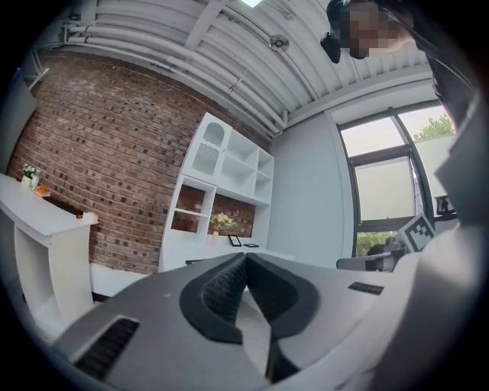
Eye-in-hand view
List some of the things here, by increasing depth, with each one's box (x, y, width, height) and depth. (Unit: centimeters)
- white counter: [163, 230, 132, 42]; 66.4 cm
- white shelf cabinet: [160, 113, 114, 158]; 93.6 cm
- black picture frame: [228, 235, 14, 12]; 112.9 cm

